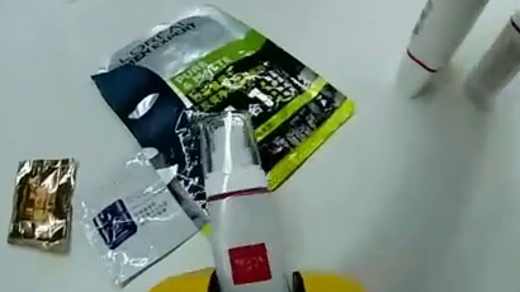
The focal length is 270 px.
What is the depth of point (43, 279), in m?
0.119
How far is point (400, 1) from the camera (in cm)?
22.0
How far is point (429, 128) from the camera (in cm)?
15.6
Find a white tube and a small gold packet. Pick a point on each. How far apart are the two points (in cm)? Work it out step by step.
White tube: at (245, 236), depth ≈ 10.3 cm
Small gold packet: at (45, 182), depth ≈ 14.5 cm
Difference in the image plane ≈ 13.8 cm
Depth difference = 14.5 - 10.3 = 4.2 cm
Total distance = sqrt(difference in the image plane^2 + depth difference^2) = sqrt(13.8^2 + 4.2^2) = 14.4 cm
